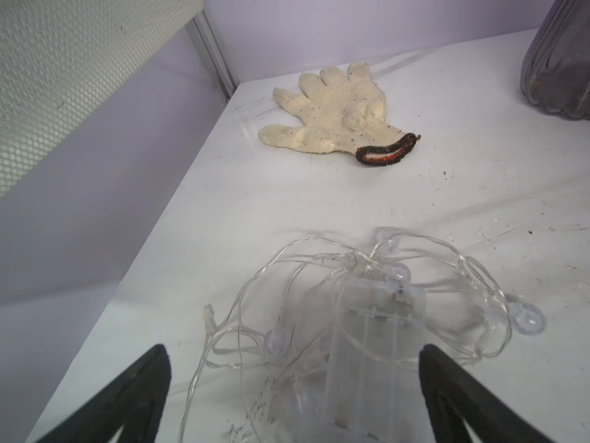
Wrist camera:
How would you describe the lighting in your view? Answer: Fairly even and soft, with a slightly purplish tint.
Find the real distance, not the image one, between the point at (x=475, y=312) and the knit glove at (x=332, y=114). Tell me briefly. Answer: About 9.1 in apart.
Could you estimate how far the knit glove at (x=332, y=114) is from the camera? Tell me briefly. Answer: Close to 11.5 in.
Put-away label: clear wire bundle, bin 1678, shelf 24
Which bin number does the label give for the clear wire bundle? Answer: Bin 1678
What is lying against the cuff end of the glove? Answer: A dark, fuzzy-edged oval band with some red on it is lying against the glove's cuff.
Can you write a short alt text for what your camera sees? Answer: A white surface holds a tangle of clear wire with a translucent plastic box, with a pale glove farther back.
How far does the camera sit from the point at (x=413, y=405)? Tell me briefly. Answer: Maybe 5.4 in.
